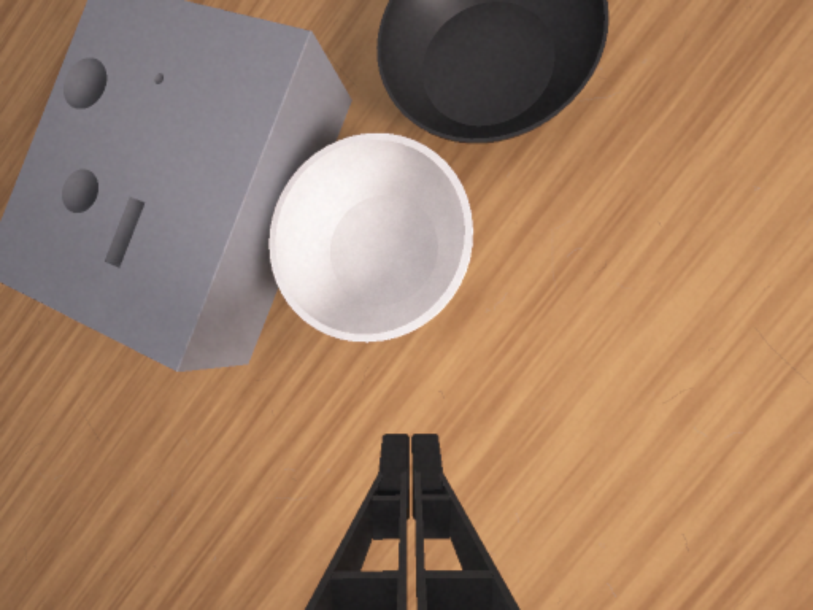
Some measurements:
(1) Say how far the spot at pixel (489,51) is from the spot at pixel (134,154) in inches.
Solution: about 6.3 inches
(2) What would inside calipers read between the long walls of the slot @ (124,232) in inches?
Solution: about 0.3 inches
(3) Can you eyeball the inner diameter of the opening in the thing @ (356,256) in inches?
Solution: about 3.1 inches
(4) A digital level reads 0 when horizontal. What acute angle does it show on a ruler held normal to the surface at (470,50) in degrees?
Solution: about 90 deg
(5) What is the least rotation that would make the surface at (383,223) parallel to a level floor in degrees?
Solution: about 0 deg
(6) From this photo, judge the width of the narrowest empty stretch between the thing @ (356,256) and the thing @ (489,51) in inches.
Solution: about 0.4 inches
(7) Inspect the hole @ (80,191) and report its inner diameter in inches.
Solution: about 0.8 inches
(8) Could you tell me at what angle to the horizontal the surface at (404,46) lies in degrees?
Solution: about 46 deg
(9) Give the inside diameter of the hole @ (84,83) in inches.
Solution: about 0.9 inches
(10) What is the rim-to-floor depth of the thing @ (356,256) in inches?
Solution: about 1.0 inches
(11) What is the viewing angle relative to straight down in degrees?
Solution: about 13 deg
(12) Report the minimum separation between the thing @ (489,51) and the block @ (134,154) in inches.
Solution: about 0.8 inches
